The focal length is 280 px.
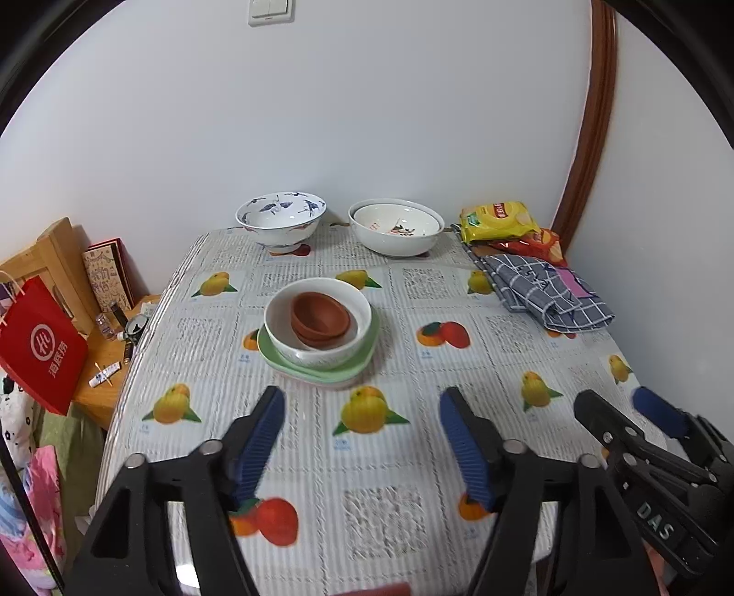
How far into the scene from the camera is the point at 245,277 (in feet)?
1.54

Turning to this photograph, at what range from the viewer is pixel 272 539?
0.20m

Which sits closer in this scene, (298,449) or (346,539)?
(346,539)

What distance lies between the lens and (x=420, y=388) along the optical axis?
34.1 cm

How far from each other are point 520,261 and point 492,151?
289 millimetres

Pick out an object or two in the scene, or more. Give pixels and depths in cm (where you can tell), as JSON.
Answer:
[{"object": "blue-patterned bowl", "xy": [281, 221]}, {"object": "wide white bowl", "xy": [395, 226], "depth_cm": 61.2}, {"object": "dishcloth", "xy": [546, 294]}, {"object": "desk", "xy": [413, 458], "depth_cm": 27.6}]

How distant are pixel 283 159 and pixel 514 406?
24.61 inches

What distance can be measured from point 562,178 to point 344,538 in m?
0.93

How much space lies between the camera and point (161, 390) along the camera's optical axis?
0.980 ft

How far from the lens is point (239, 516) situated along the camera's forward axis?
8.31 inches

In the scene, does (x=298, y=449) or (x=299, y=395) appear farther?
(x=299, y=395)

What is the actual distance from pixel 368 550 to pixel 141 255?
0.85 meters

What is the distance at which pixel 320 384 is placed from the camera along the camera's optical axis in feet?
1.00

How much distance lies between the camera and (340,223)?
2.109ft

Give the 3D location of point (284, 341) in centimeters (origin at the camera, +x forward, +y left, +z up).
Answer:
(31.5, 8.9, -2.6)

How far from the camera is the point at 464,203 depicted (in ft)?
2.10

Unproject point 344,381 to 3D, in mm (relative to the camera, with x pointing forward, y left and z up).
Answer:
(328, 21, -74)

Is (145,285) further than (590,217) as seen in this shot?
Yes
